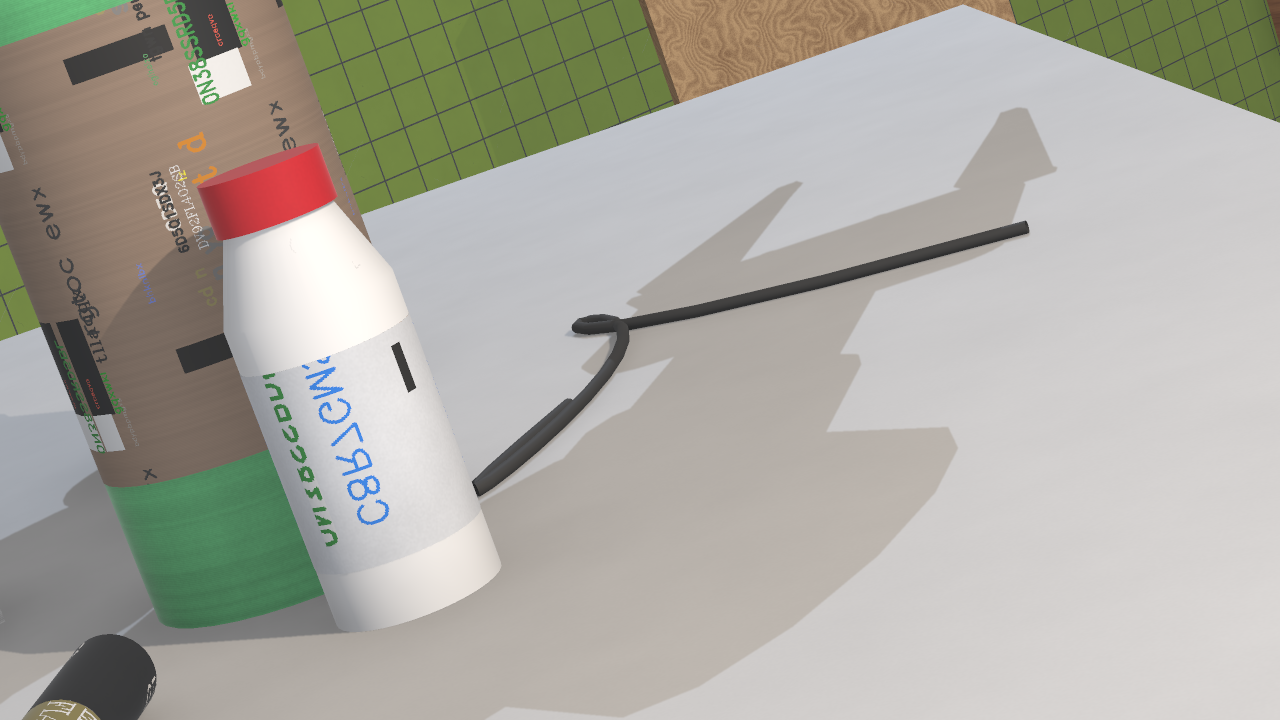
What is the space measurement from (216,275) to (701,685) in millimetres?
205

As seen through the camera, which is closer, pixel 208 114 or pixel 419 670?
pixel 419 670

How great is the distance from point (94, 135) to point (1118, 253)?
282mm

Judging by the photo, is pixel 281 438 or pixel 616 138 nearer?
pixel 281 438

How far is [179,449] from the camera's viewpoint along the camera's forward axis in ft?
2.17

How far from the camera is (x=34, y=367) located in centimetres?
127.3

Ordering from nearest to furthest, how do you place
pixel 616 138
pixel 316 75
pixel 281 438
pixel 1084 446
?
pixel 1084 446 < pixel 281 438 < pixel 616 138 < pixel 316 75

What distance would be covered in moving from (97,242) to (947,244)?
0.28 m

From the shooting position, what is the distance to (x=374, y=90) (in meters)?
3.59

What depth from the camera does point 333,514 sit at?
61.5 cm

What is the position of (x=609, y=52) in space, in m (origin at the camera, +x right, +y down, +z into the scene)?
(-0.044, -0.444, 3.812)

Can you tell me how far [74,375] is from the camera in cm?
67.3

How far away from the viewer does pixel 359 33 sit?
3.58m

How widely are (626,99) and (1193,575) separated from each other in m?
3.38

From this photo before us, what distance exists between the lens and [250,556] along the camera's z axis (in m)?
0.67

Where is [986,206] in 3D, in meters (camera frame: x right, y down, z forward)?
(0.113, -0.050, 0.861)

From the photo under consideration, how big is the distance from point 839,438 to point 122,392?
18.0 cm

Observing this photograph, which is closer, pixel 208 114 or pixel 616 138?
pixel 208 114

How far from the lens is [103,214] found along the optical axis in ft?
2.13

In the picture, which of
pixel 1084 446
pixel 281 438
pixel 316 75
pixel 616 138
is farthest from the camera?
pixel 316 75

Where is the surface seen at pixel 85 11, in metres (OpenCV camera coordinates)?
(-0.134, -0.084, 0.638)

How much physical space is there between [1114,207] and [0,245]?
8.754ft

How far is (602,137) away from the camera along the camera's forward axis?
1387 mm
